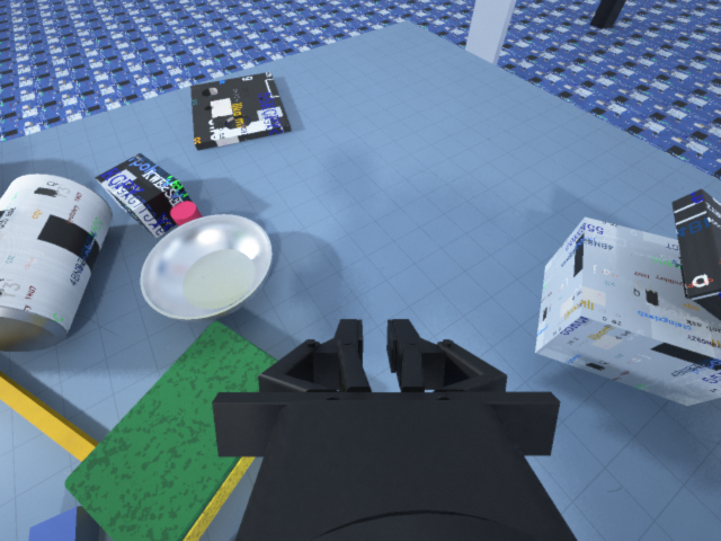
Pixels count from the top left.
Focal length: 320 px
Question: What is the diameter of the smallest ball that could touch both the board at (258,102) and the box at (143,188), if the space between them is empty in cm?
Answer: 5.8 cm

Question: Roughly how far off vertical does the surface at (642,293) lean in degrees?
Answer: 90 degrees

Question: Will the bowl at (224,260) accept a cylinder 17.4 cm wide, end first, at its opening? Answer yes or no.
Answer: no

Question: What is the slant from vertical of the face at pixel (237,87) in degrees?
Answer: 90 degrees

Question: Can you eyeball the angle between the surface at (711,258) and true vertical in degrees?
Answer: 27 degrees

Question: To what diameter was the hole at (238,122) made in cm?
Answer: 3.1 cm

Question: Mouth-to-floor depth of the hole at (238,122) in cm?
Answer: 0.3 cm

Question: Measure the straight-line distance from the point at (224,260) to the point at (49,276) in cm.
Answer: 11.1 cm

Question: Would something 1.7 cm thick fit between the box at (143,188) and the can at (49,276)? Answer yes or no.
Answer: no

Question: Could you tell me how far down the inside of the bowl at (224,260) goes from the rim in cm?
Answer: 2.3 cm

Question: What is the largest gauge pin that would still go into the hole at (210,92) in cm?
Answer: 2.2 cm

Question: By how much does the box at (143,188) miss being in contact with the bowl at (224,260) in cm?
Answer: 3.4 cm

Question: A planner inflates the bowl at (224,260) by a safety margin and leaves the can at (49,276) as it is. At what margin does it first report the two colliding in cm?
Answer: 4.4 cm

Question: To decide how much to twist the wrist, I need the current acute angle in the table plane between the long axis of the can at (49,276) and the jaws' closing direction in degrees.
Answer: 82 degrees

